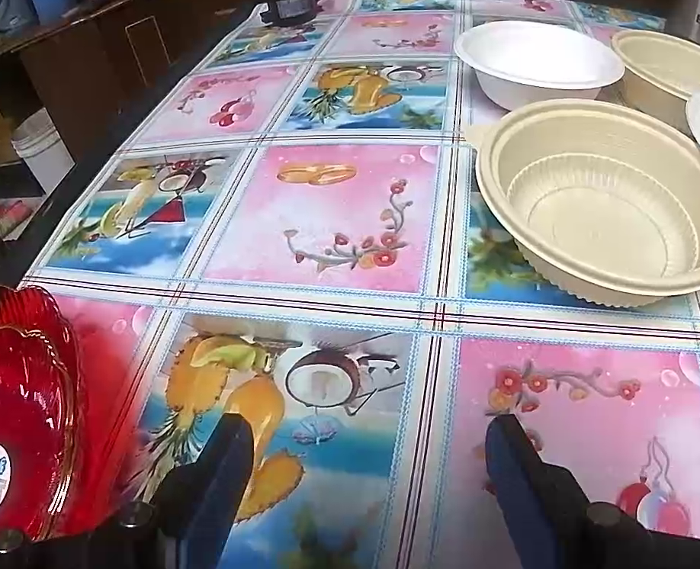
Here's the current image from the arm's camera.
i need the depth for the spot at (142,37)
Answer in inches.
49 inches
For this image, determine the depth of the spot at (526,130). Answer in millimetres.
245 millimetres
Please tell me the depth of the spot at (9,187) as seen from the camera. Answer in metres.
1.78 metres
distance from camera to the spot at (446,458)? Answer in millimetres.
177 millimetres
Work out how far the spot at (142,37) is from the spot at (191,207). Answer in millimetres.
1312 millimetres
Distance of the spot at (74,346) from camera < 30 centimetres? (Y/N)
Y
